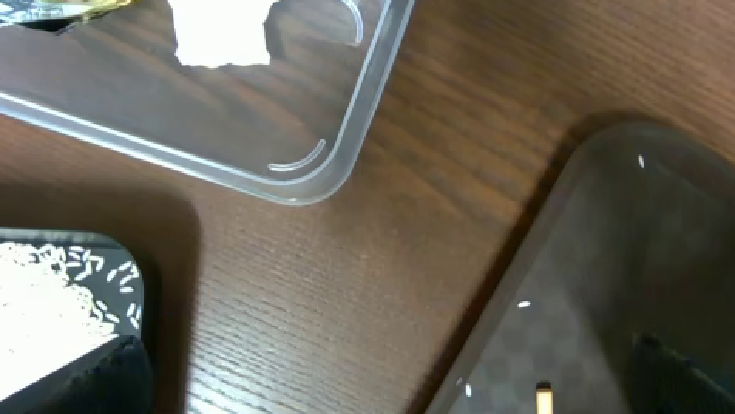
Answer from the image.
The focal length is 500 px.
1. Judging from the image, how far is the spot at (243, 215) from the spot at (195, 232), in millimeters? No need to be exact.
25
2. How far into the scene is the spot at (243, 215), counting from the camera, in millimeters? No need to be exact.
255
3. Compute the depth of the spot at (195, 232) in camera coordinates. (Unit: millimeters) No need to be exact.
253
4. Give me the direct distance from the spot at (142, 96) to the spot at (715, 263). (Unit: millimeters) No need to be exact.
314
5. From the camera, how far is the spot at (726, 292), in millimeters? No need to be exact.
263
